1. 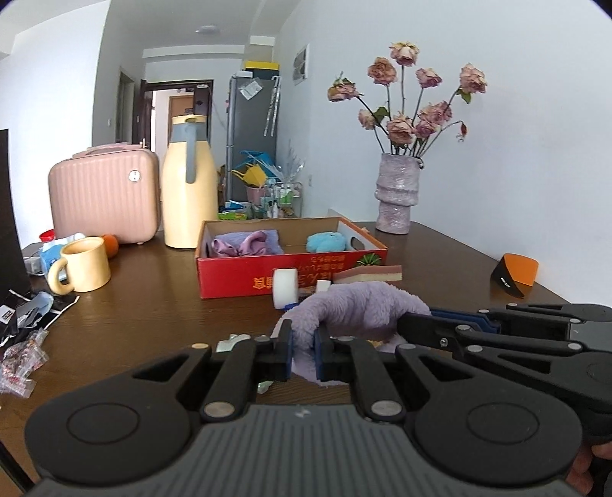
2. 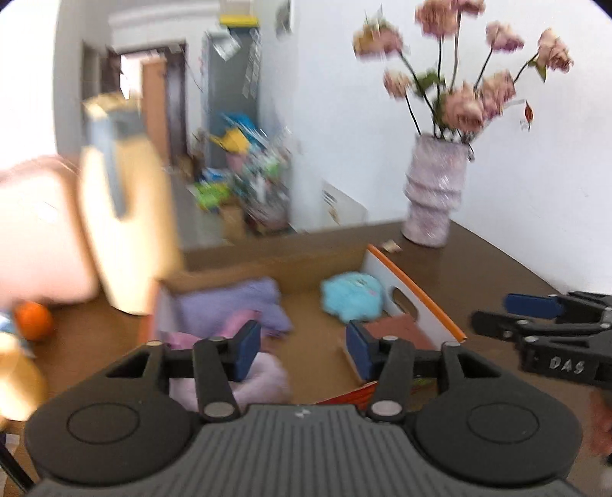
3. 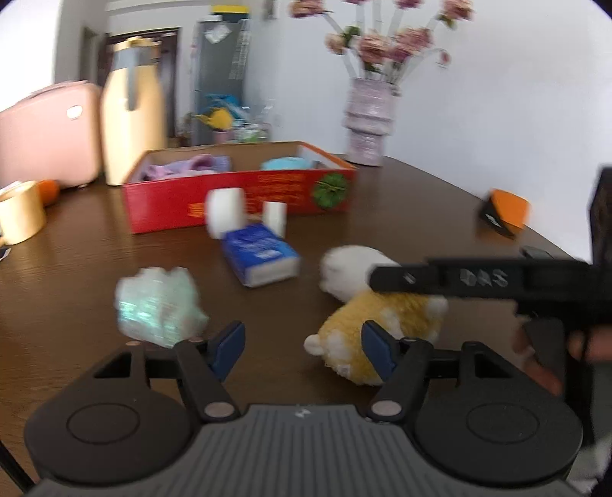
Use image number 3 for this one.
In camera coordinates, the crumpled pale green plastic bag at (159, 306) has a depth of eighteen centimetres.
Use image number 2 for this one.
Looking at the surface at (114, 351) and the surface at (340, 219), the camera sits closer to the surface at (114, 351).
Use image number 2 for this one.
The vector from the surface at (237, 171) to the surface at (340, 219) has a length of one hundred forty-five centimetres.
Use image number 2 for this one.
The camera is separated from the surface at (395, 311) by thirty-nine centimetres.
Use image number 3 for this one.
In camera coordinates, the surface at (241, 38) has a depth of two hundred thirty-six centimetres.
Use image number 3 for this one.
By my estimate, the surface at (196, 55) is two hundred thirty-three centimetres from the camera.
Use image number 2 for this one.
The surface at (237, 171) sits two hundred fifty-one centimetres from the camera.
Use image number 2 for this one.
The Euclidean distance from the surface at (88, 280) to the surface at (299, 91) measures one hundred seventy-six centimetres.
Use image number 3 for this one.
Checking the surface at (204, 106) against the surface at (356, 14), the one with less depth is the surface at (356, 14).
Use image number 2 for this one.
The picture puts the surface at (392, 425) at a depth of five centimetres.
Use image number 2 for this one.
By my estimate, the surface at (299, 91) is one hundred sixty-eight centimetres from the camera.
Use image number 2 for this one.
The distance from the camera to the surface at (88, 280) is thirty-seven centimetres.
